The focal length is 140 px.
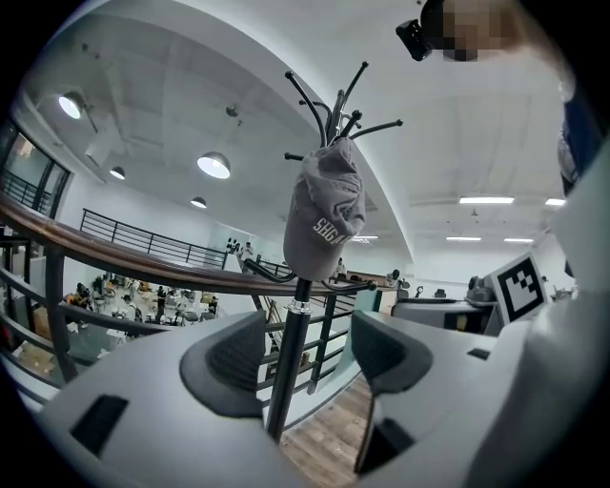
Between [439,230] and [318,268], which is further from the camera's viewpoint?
[439,230]

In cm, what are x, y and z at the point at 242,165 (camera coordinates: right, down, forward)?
(-158.9, -193.1, 313.7)

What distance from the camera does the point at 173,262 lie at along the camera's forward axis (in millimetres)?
352

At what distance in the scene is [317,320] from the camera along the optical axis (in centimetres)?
86.5

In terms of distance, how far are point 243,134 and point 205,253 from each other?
454.4 centimetres

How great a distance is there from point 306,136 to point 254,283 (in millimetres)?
2693

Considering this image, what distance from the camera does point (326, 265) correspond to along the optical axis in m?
0.26

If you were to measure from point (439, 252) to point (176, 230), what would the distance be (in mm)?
9923

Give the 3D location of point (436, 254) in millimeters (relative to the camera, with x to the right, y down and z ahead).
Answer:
(5072, 428, 4518)

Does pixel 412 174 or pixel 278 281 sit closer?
pixel 278 281

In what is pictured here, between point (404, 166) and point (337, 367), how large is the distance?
3428 millimetres

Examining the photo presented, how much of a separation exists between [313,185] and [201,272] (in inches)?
17.66

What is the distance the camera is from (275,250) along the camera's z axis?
712.0cm

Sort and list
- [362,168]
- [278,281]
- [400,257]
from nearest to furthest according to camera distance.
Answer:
1. [278,281]
2. [362,168]
3. [400,257]

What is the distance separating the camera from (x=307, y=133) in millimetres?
2170

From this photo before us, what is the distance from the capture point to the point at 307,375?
91.3 centimetres

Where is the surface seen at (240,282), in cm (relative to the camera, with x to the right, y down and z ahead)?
(-24.8, 14.8, 50.1)

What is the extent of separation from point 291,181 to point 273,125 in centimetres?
168.9

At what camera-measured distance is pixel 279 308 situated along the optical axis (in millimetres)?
5026

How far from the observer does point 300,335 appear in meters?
0.26

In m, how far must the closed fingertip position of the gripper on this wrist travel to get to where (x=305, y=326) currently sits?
0.20

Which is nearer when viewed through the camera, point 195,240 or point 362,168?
point 362,168

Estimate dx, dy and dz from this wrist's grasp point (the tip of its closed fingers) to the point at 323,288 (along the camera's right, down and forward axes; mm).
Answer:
(97, 228, 757)

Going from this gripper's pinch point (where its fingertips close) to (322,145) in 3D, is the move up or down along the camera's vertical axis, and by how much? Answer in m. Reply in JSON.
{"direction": "up", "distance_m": 0.305}

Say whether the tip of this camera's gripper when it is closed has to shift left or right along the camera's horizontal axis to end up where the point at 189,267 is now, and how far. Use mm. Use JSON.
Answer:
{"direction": "left", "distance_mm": 382}

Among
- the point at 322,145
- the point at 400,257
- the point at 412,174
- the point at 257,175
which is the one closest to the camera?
the point at 322,145

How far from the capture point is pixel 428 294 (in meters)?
4.51
